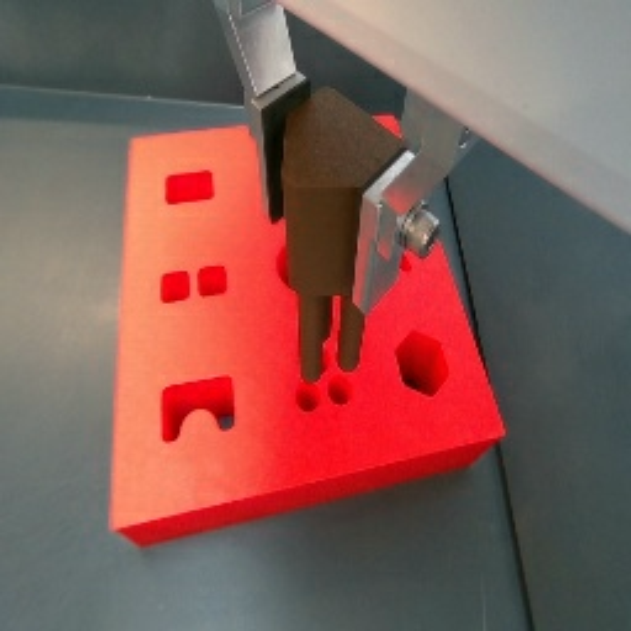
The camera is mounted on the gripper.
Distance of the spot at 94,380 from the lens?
27.9cm

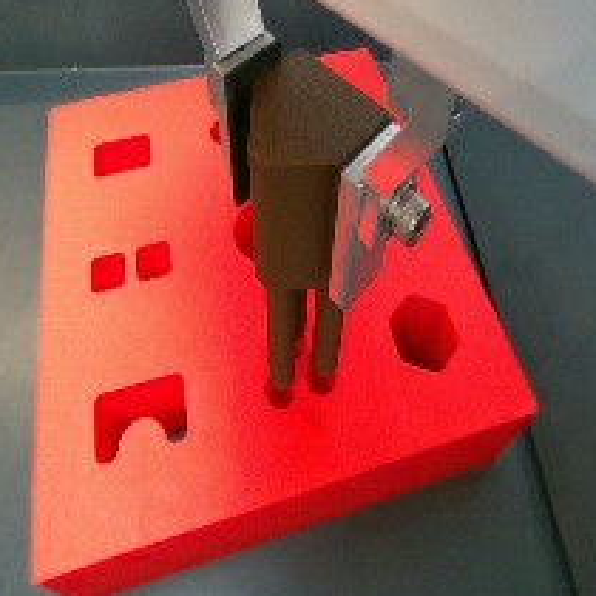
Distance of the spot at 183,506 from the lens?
18.2cm

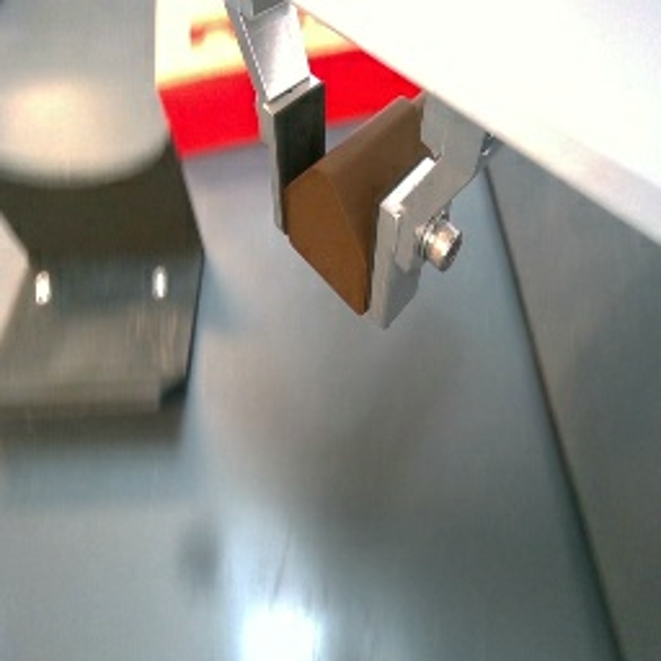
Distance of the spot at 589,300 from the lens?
21.6cm

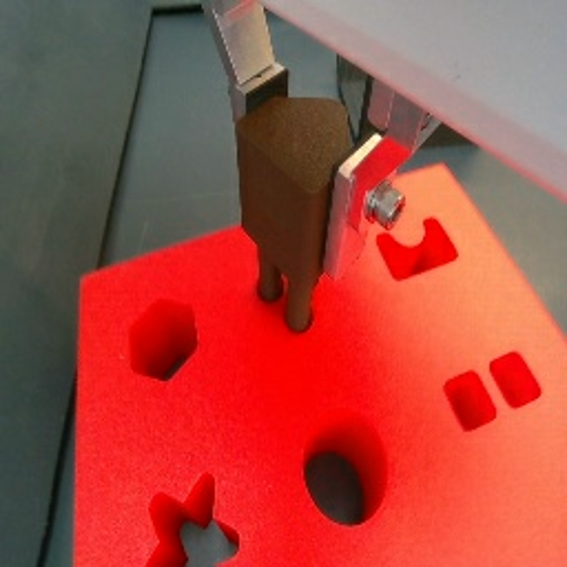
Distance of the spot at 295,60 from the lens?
38.2cm

